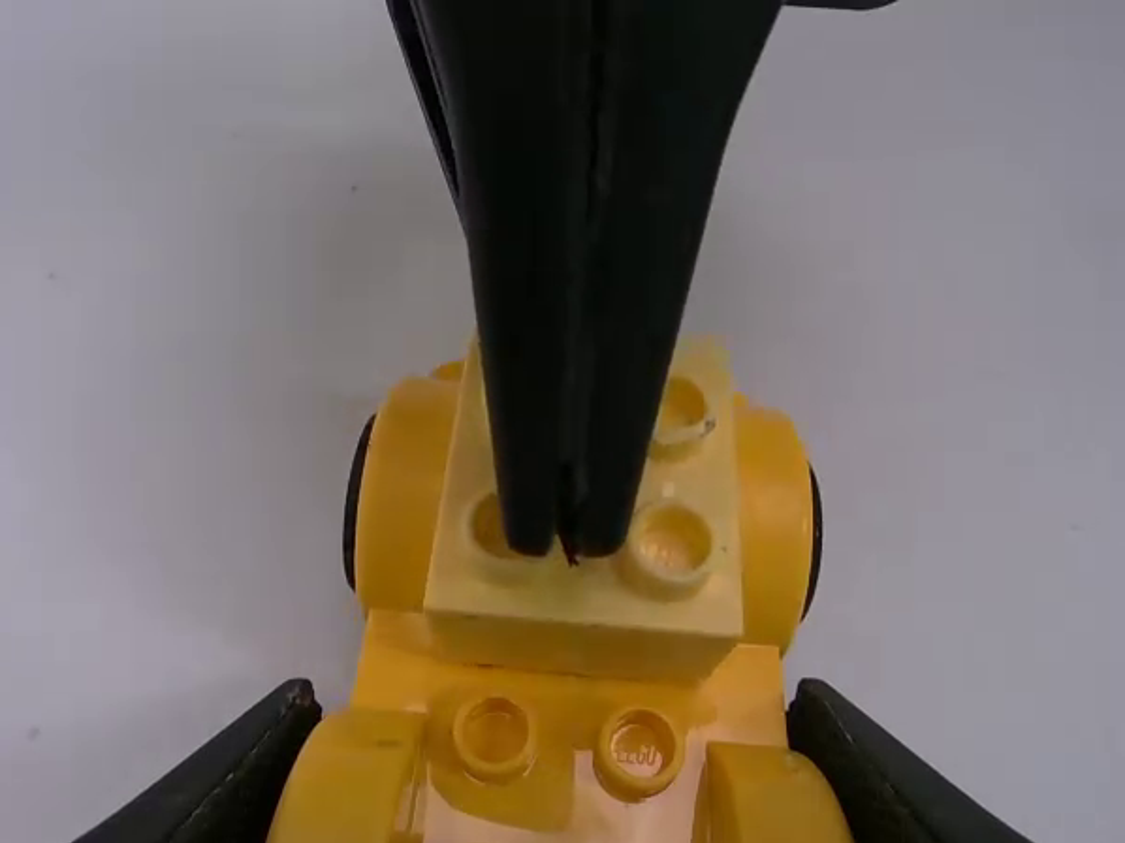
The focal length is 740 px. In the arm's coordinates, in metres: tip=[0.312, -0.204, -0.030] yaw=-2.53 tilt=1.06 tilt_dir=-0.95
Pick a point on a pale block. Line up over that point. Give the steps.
Pale block: pixel (584, 646)
Going straight down, the gripper lands at: (542, 724)
Offset right in the picture: about 0.005 m
Offset up in the picture: about 0.002 m
Picture right, in the arm's axes = (cos(yaw), sin(yaw)) = (cos(-2.53), sin(-2.53)) = (-0.819, -0.574)
Picture up, in the arm's axes = (-sin(yaw), cos(yaw)) = (0.574, -0.819)
Move = offset right * picture right + offset up * picture up = 0.005 * (-0.819, -0.574) + 0.002 * (0.574, -0.819) = (-0.003, -0.005) m
Goal = tip + move = (0.312, -0.204) + (-0.003, -0.005) = (0.309, -0.209) m
Distance to move = sqrt((-0.003)^2 + (-0.005)^2) = 0.006 m
Lined up before moving (within 0.02 m)? 0.006 < 0.02, so yes
